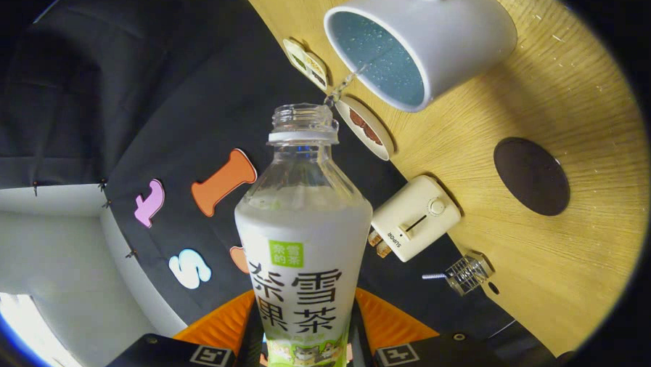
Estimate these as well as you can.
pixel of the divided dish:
not in view
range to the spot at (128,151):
95.9 cm
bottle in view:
YES
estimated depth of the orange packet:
orange packet not visible
